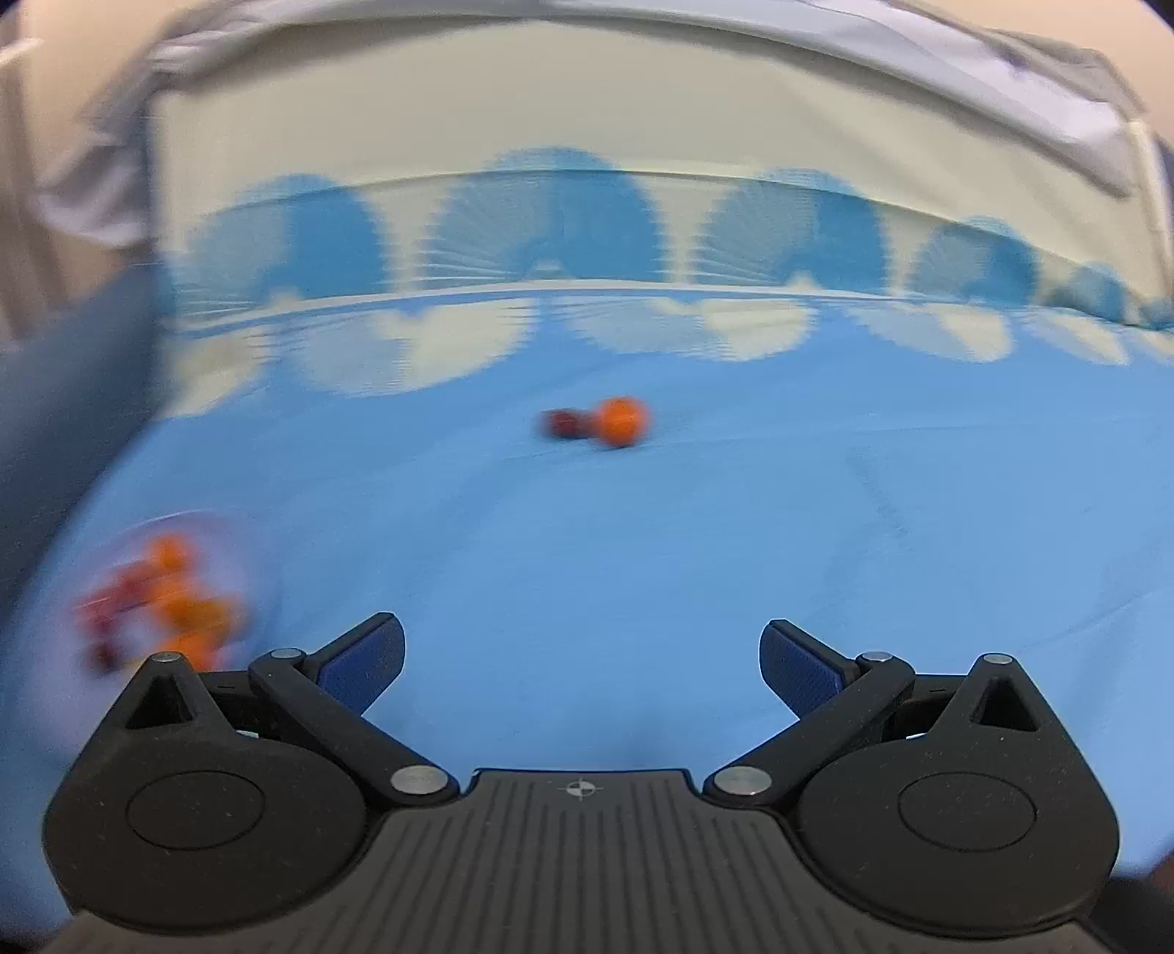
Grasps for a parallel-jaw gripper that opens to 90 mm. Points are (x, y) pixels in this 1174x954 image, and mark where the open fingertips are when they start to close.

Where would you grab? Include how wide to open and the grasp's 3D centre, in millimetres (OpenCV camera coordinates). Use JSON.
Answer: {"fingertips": [[578, 405], [619, 457]], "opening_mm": 73, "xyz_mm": [10, -44, 390]}

